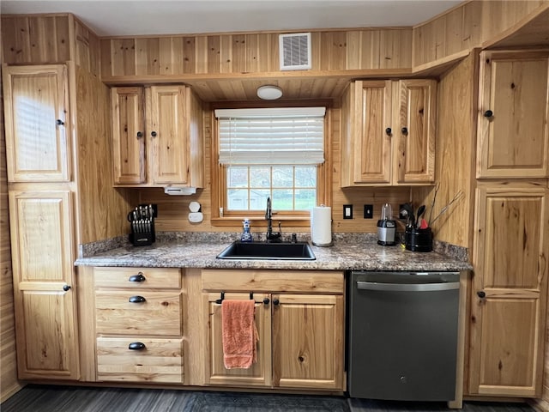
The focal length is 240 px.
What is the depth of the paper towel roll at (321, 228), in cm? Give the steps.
Opposite edges: (321, 204), (321, 246)
True span ≈ 33.4 cm
Span in pixels = 246 − 204 = 42 px
Distance from the camera = focal length × true span ÷ span in pixels = 240 × 33.4 ÷ 42 = 190.9 cm
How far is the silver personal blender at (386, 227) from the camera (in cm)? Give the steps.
Opposite edges: (386, 203), (386, 245)
True span ≈ 34.6 cm
Span in pixels = 245 − 203 = 42 px
Distance from the camera = focal length × true span ÷ span in pixels = 240 × 34.6 ÷ 42 = 197.7 cm
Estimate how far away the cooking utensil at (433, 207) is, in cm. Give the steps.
Opposite edges: (437, 183), (429, 225)
True span ≈ 32.0 cm
Span in pixels = √((437 − 429)² + (225 − 183)²) = 43 px
Distance from the camera = focal length × true span ÷ span in pixels = 240 × 32.0 ÷ 43 = 178.6 cm
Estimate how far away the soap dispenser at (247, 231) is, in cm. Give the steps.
Opposite edges: (246, 218), (246, 241)
True span ≈ 20.1 cm
Span in pixels = 241 − 218 = 23 px
Distance from the camera = focal length × true span ÷ span in pixels = 240 × 20.1 ÷ 23 = 209.7 cm
